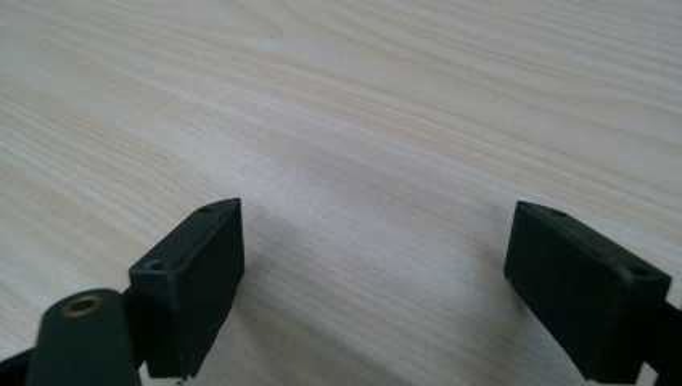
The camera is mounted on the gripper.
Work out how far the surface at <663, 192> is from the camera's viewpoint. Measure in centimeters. 11.6 cm.
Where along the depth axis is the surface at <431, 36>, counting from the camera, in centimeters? 15.5 cm.
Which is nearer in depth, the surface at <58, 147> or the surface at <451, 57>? The surface at <58, 147>.
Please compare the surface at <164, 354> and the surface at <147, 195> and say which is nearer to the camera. The surface at <164, 354>.
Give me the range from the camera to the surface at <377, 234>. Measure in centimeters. 11.0 cm.
